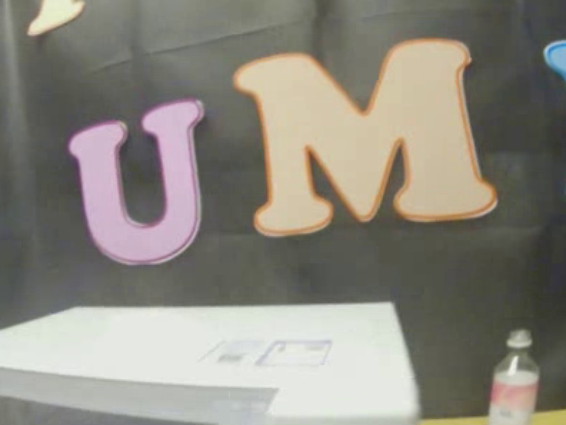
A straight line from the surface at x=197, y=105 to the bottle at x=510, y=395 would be 671 millimeters long.
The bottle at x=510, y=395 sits 473 millimeters from the camera.
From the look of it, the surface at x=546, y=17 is 596 millimeters from the camera.
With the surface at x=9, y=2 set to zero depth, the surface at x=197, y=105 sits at -215 millimeters.
